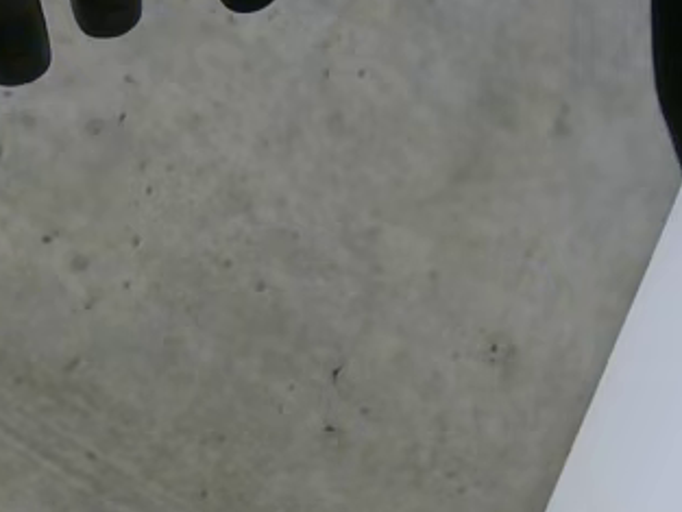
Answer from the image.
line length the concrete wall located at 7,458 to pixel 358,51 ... 400 millimetres
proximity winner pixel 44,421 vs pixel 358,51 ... pixel 44,421
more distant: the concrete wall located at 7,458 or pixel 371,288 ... pixel 371,288
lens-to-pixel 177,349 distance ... 556 millimetres
